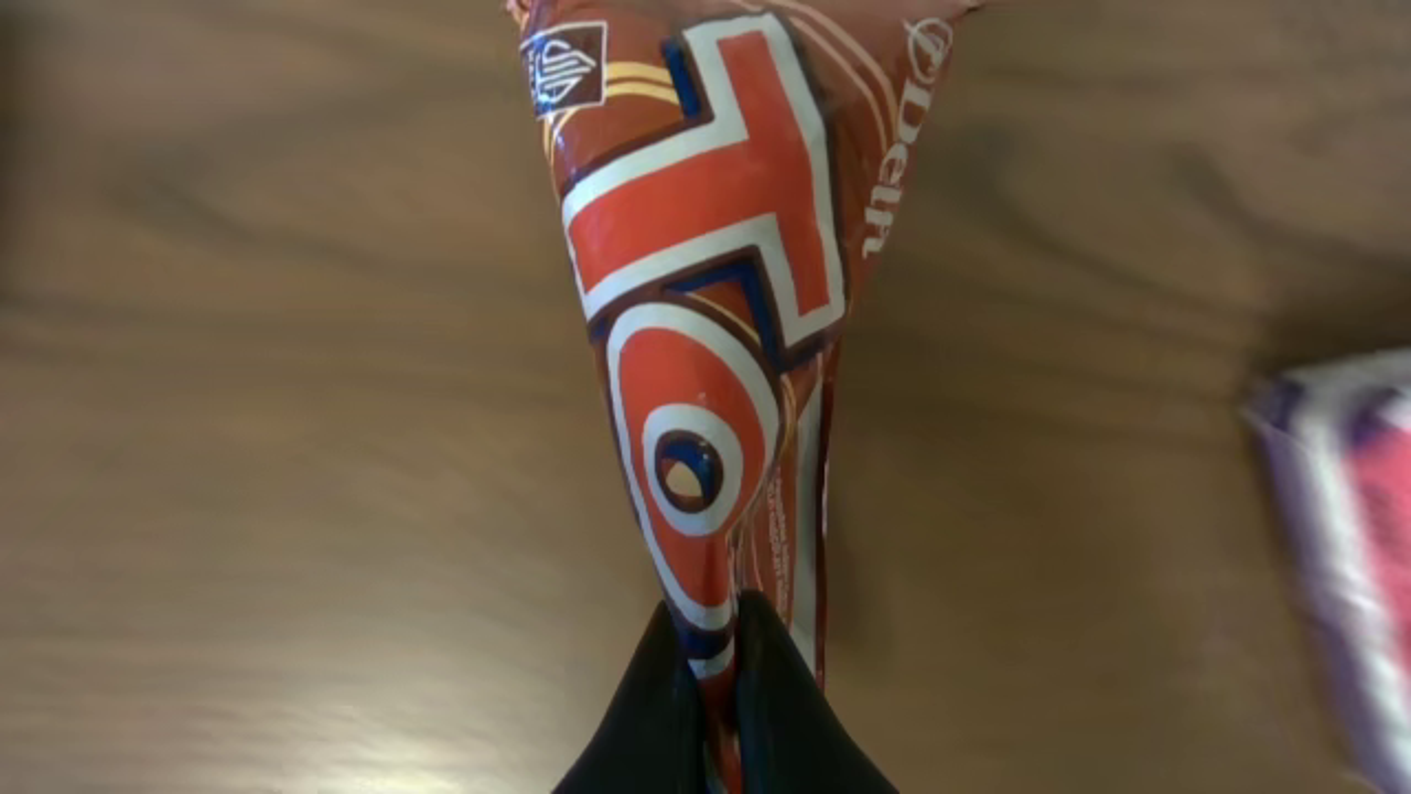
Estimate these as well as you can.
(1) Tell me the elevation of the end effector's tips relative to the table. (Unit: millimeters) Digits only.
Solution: 106
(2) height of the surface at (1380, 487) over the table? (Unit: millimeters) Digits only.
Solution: 37
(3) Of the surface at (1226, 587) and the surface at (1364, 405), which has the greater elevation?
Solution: surface at (1364, 405)
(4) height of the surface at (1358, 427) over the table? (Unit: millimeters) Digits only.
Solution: 35
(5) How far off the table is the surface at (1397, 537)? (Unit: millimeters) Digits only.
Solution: 36
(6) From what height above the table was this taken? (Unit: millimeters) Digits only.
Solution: 202
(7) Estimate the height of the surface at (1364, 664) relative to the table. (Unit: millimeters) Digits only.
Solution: 21
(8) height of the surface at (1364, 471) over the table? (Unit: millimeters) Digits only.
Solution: 35
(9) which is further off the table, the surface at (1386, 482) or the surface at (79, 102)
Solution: surface at (1386, 482)
